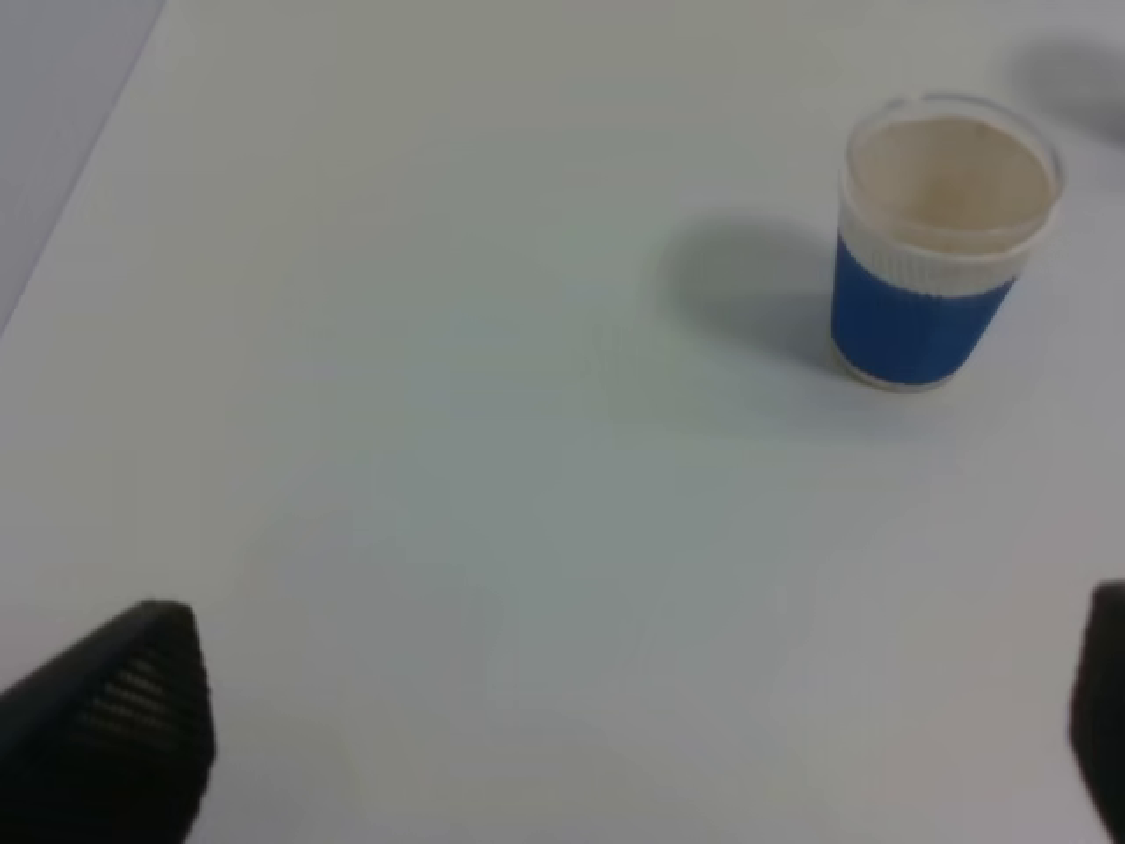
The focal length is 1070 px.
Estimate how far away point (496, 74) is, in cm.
56.8
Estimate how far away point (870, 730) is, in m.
0.343
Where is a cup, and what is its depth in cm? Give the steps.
Position in the image: (951, 183)
Edges: (912, 390), (968, 98)
Size in pixels = √((968 - 912)² + (390 - 98)²) = 297 px
Physical size ≈ 11.2 cm
Depth = focal length · physical size / size in pixels = 1070 · 11.2 / 297 = 40.4 cm
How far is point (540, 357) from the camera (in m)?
0.452
